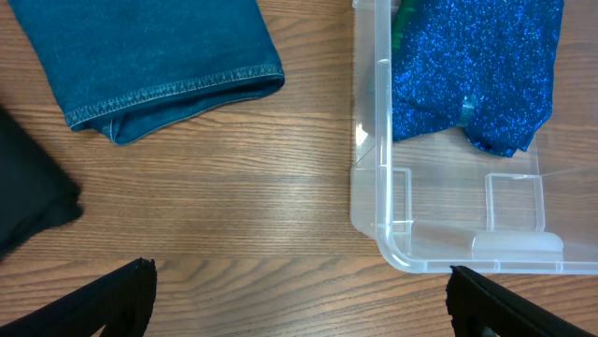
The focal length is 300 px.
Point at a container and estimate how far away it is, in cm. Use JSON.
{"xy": [455, 205], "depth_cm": 36.2}
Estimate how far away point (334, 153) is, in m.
0.353
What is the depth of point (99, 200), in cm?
31.3
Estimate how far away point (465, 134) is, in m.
0.365
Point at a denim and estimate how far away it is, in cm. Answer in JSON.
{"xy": [150, 61], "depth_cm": 28.6}
